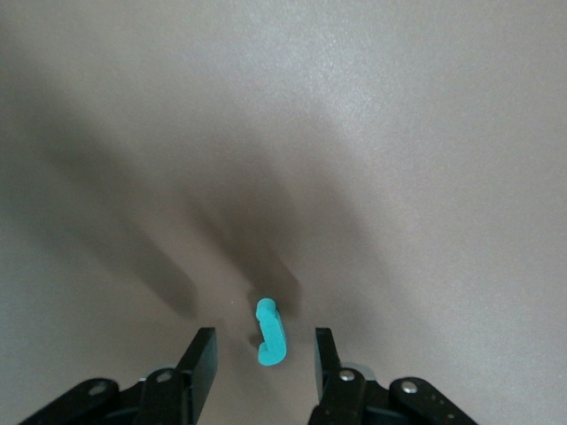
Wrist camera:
Q1. Depth estimate for pixel (489, 209), please. Round it.
A1. 16 centimetres

Q2. From where this photo was taken, how far away is pixel (372, 87)? Round it.
A2. 14 centimetres

Q3. Say the depth of pixel (344, 71). Round it.
A3. 14 centimetres

Q4. how far pixel (107, 18) from pixel (337, 214)
Round it.
A4. 13 centimetres

Q5. Give me the range from the camera to pixel (337, 214). Round it.
A5. 16 centimetres

